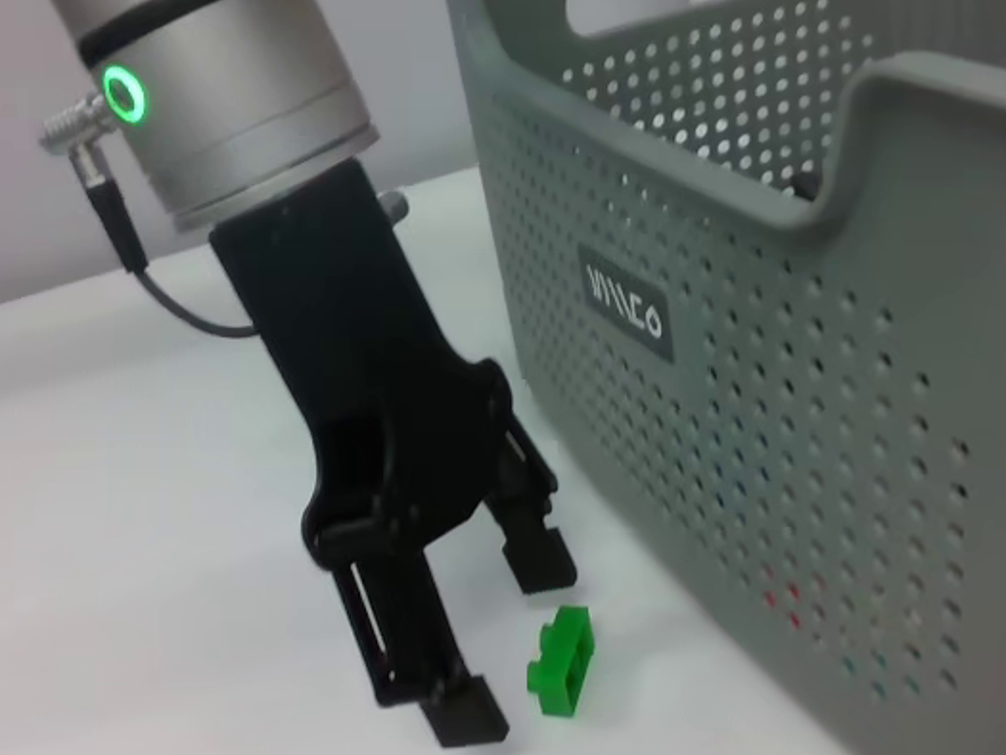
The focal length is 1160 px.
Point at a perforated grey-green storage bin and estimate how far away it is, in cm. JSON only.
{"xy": [811, 418], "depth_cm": 26.0}
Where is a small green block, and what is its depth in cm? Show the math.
Position in the image: (560, 660)
Edges: (545, 713), (576, 606)
Apparent span = √((576 − 545)² + (713 − 606)²) = 111 px
Actual span ≈ 3.3 cm
Depth = focal length × actual span / apparent span = 1160 × 3.3 / 111 = 34.5 cm
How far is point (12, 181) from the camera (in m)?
0.675
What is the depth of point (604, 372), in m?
0.364
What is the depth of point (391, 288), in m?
0.275
